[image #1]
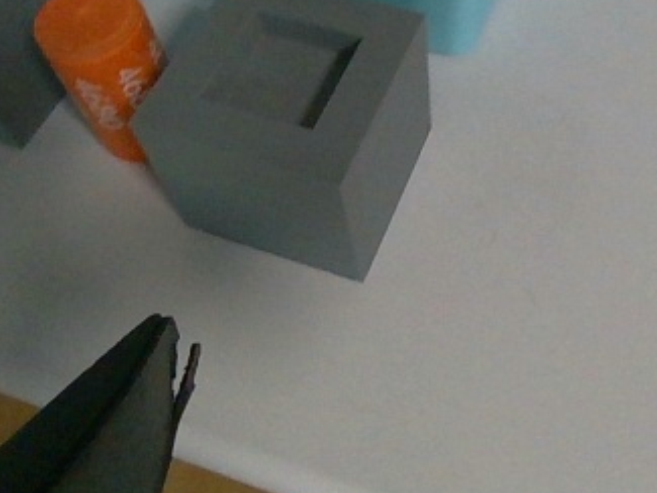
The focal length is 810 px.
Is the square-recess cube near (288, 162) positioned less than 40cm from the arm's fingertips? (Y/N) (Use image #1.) Y.
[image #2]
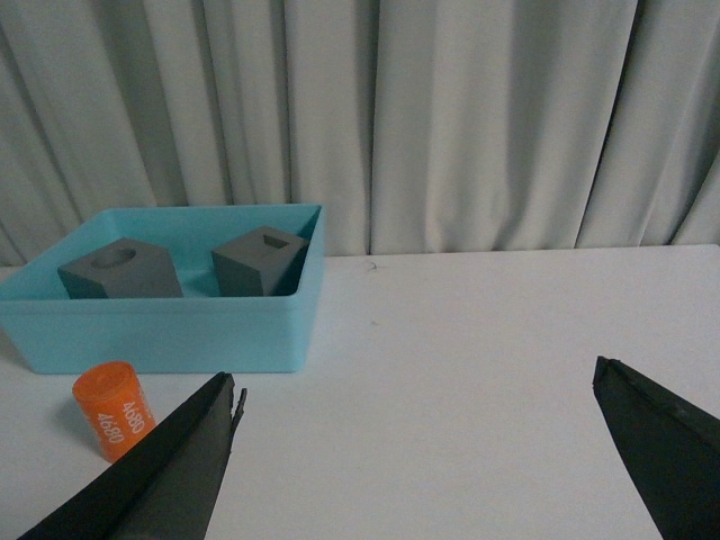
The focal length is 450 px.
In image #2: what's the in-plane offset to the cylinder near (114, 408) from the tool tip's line Left by 20.7cm, down by 20.1cm.
